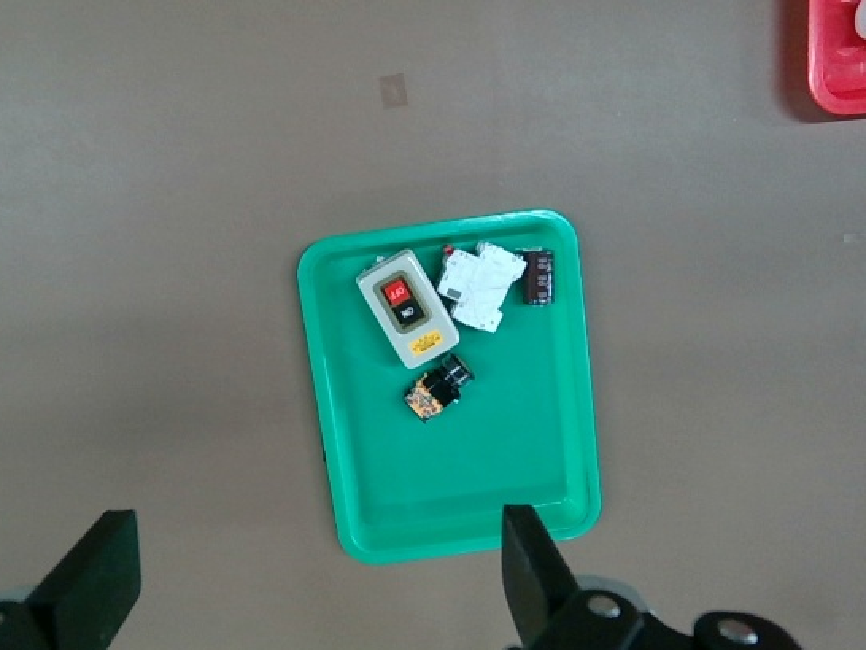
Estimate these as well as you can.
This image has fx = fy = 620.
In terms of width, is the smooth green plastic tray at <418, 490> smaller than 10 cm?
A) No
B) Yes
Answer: A)
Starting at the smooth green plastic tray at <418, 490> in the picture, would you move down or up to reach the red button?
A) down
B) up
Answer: B)
